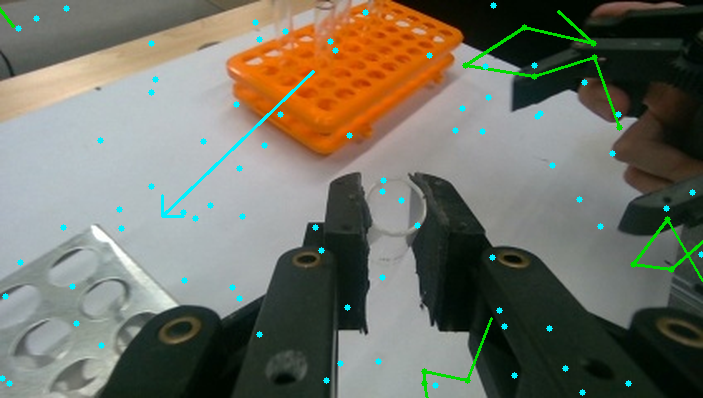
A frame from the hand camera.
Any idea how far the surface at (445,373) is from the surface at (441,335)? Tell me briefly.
About 2.3 centimeters apart.
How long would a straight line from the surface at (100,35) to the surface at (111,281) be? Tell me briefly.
Somewhere around 197.7 centimeters.
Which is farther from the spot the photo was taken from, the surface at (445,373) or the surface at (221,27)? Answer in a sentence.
That's the surface at (221,27).
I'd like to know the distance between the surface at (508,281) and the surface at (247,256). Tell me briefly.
Straight line: 20.9 centimeters.
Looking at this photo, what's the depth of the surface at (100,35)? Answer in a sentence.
Its depth is about 163.5 centimeters.
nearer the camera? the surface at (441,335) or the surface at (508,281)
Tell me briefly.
The surface at (508,281), it seems.
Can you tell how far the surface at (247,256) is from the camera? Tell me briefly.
Close to 24.8 centimeters.
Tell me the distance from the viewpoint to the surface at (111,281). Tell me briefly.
About 15.3 centimeters.
